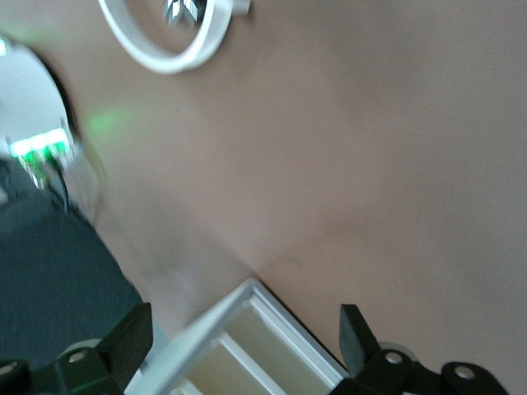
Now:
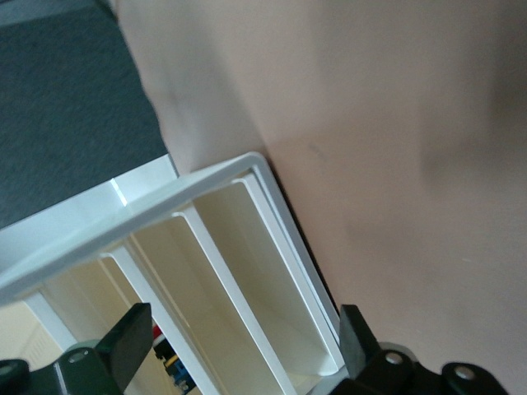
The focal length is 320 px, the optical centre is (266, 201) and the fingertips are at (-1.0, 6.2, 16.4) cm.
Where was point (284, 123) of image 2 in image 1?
[266, 251]
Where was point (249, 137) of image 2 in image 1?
[239, 271]
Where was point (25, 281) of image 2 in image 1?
out of view
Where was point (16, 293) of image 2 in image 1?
out of view
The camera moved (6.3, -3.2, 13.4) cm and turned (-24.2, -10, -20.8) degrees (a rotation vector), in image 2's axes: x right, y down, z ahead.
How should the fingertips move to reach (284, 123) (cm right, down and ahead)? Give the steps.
In image 1: (266, 251)
Lens distortion: small
Without the rotation = (266, 251) rotated by (24.2, 10, 20.8) degrees = (329, 123)
Disparity in x = 329 - 284 = 45 px
Pixels from centre = 329 - 266 = 63 px
Depth = (focal length × move right - pixels from centre × move ahead) / disparity = (320 × 6.3 - 63 × 13.4) / 45 = (2016 - 844.2) / 45 = 1171.8 / 45 = 26.0 cm
Right of the camera = (x - centre x) × depth / focal length = (284 - 266) × 26.0 / 320 = 1.5 cm
Down from the camera = (y - centre y) × depth / focal length = (123 - 201) × 26.0 / 320 = -6.3 cm
Offset = (right, down, depth) - fingertips = (1.5, -6.3, 26.0) - (-1.0, 6.2, 16.4) = (2.5, -12.5, 9.6) cm
Is that point where the fingertips would close? no
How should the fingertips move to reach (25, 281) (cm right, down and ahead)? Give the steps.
In image 1: out of view, so can't triangulate
Estimated depth ≈ 24.4 cm
Right of the camera ≈ -18.6 cm
Down from the camera ≈ 6.2 cm
Offset = (right, down, depth) - fingertips = (-18.6, 6.2, 24.4) - (-1.0, 6.2, 16.4) = (-17.6, 0.0, 8.0) cm
Is that point where the fingertips would close? no
